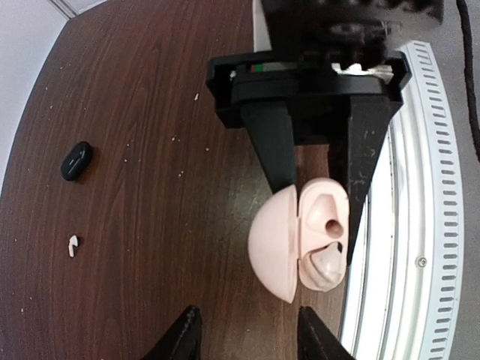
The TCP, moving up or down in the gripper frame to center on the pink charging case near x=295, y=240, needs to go 2.7 cm up.
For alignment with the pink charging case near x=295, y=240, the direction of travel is right.
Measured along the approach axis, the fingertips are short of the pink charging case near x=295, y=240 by 1.8 cm.
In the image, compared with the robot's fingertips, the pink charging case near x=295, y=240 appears higher.
